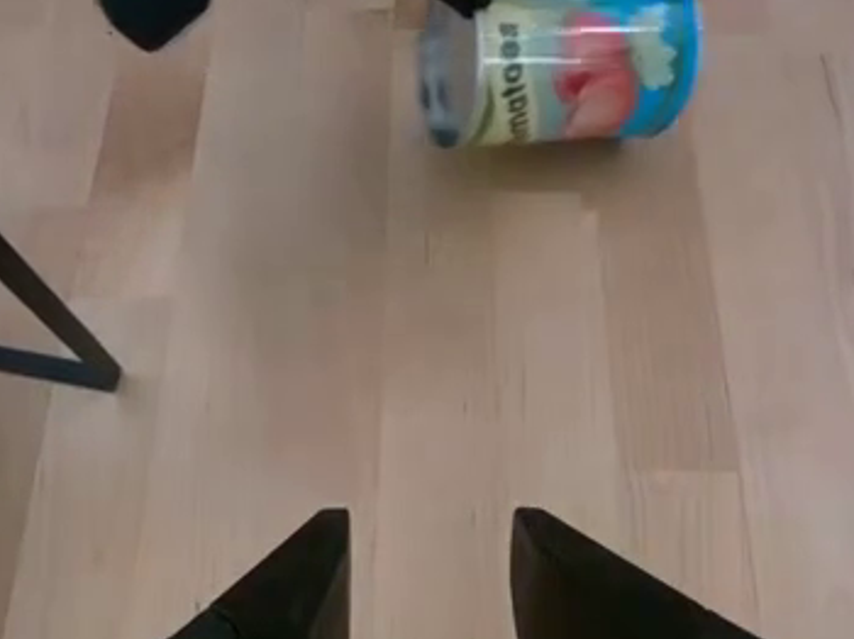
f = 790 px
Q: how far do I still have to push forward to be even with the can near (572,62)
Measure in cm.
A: 24.2 cm
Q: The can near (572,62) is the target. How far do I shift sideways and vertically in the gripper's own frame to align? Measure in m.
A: Right by 0.076 m / up by 0.075 m
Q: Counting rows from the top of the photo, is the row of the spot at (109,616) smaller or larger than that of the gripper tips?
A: Larger
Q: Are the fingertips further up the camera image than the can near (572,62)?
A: No
